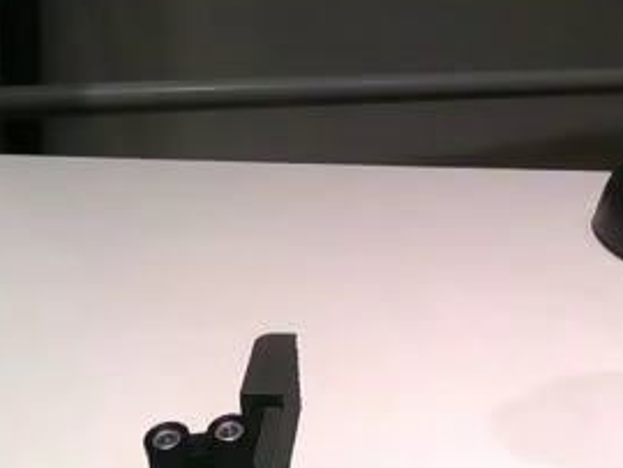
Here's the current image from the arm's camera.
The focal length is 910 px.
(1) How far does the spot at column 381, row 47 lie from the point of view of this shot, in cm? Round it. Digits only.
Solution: 95
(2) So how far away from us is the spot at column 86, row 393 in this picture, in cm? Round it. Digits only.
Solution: 33
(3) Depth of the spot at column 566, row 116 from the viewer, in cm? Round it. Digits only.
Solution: 105
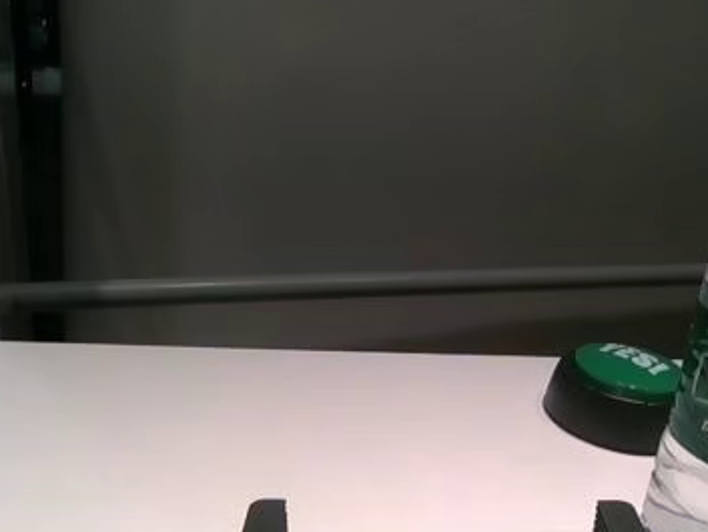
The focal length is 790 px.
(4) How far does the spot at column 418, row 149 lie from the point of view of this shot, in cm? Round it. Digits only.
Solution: 95
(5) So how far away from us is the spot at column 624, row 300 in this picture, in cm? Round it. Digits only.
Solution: 111
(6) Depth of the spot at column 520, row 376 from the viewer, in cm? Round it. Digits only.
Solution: 49
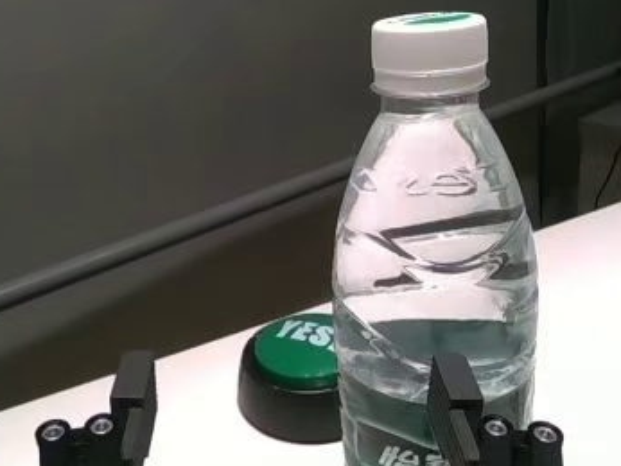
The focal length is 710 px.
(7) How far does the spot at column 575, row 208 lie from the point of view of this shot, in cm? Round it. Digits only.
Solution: 149
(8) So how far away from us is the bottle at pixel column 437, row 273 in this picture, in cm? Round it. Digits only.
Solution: 20
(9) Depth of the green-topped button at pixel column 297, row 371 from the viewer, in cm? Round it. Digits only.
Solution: 38
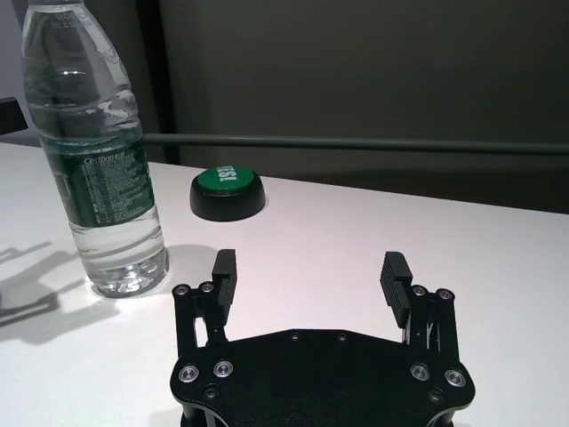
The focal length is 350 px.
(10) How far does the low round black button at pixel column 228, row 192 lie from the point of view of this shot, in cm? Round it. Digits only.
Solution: 37
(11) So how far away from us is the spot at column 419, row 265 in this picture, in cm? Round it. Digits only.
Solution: 32
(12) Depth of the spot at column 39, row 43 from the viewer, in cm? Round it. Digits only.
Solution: 19
